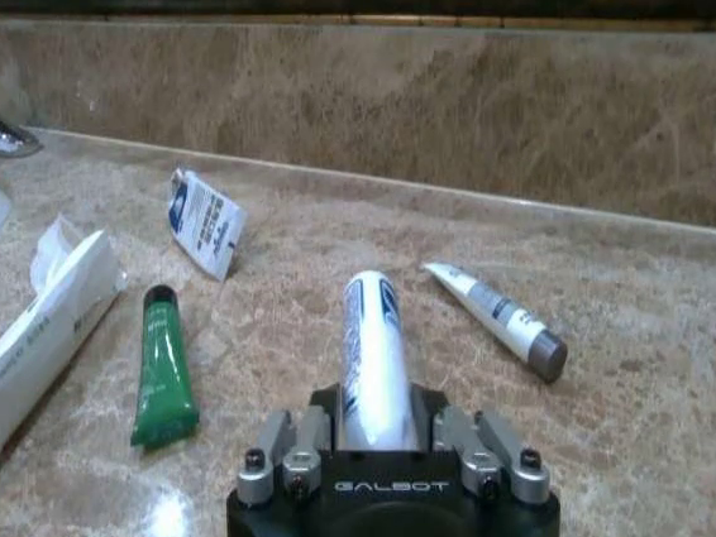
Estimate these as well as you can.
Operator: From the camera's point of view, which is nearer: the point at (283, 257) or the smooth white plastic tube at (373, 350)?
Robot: smooth white plastic tube at (373, 350)
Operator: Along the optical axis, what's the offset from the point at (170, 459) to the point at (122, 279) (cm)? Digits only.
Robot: 10.9
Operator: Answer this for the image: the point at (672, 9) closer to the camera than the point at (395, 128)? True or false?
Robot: true
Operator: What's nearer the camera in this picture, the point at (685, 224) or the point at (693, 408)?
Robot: point at (693, 408)
